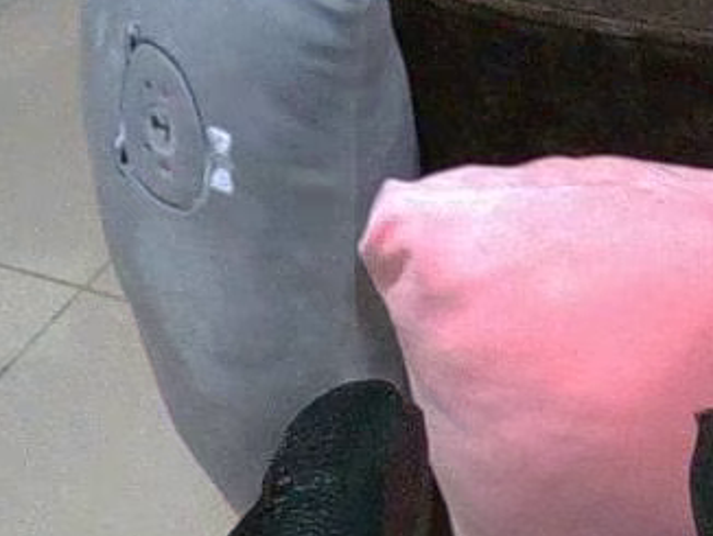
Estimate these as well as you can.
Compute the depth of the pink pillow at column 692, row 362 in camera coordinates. 0.304 metres
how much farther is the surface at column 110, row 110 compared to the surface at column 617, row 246 0.155 metres
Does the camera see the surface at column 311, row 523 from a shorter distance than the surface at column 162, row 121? yes
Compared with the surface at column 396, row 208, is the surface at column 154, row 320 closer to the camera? no
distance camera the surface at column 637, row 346 0.310 metres
